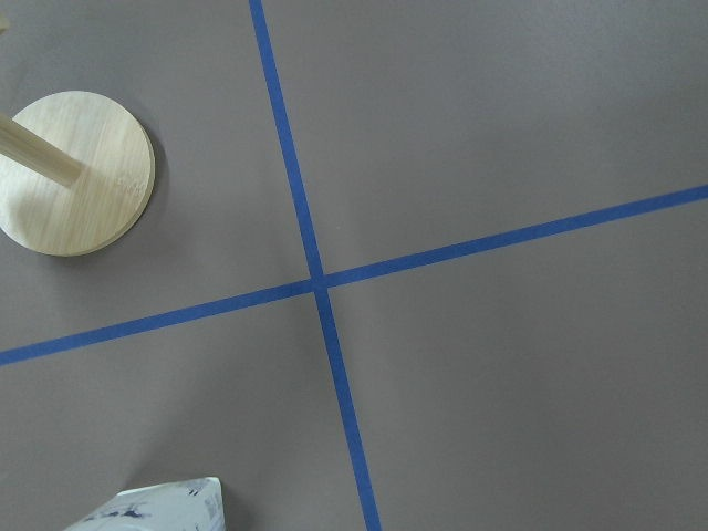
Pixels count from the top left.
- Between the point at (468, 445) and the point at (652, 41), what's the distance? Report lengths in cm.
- 33.6 cm.
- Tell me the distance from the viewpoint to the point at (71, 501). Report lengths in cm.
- 36.4 cm.
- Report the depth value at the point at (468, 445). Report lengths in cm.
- 35.9 cm.
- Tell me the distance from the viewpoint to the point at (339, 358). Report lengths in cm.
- 37.1 cm.
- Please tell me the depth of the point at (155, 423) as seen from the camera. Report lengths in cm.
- 37.0 cm.
